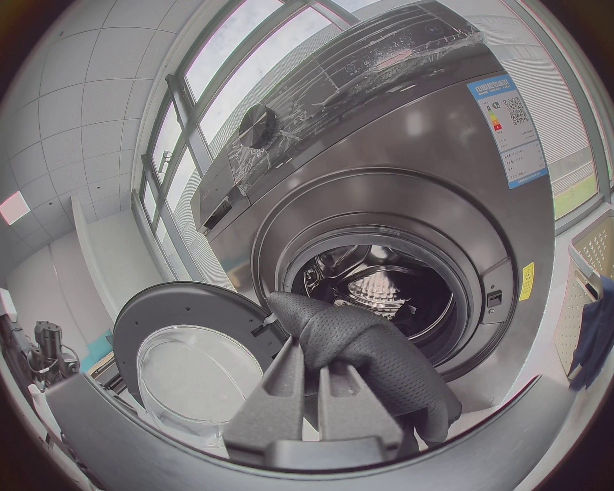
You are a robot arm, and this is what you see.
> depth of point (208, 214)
Its depth is about 0.305 metres.
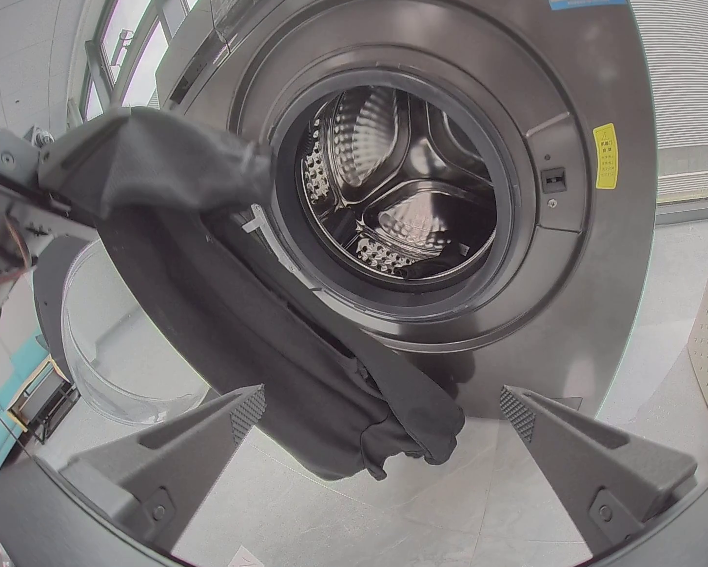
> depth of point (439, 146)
Its depth is about 0.433 metres.
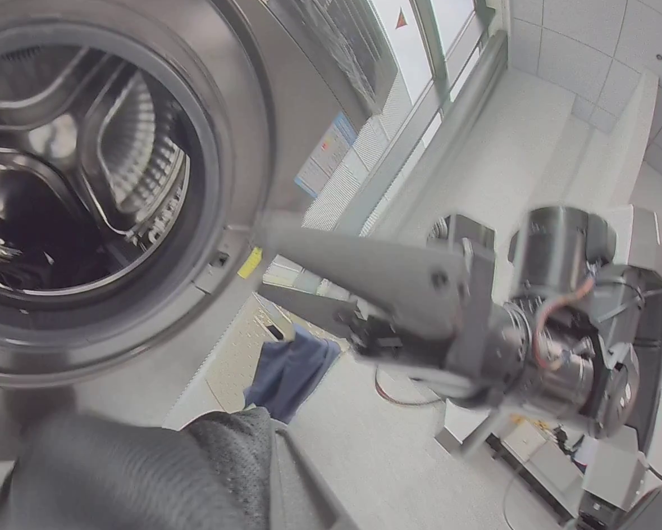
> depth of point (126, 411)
Its depth is about 0.380 metres.
